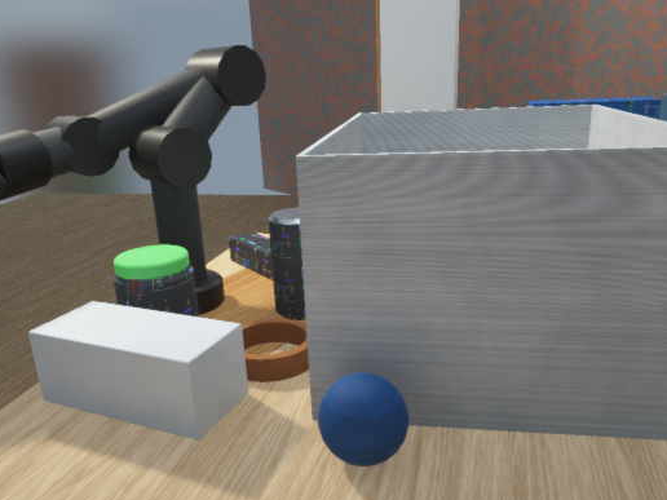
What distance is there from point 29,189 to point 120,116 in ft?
0.441

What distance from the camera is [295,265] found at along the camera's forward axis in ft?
2.169

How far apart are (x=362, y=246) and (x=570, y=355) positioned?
17.5 cm

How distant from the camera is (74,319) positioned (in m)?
0.533

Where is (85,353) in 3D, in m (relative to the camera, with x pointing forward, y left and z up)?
(0.488, 0.209, -0.087)

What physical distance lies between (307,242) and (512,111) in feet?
1.459

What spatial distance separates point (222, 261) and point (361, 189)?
0.535 m

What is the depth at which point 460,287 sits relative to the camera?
43.3 centimetres

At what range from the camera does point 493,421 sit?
0.461 metres

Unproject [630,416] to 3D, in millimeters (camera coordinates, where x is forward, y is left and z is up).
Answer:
(442, -224, -126)

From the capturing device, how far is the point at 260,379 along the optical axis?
1.800 ft

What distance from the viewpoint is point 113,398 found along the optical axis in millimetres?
491

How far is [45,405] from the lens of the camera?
52.6cm

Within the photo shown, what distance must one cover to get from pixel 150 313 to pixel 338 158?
246 millimetres

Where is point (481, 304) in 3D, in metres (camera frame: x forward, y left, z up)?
(0.434, -0.109, -0.040)

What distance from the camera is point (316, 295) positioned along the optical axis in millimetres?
453

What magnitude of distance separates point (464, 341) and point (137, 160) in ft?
1.444

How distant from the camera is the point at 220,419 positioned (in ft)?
1.608
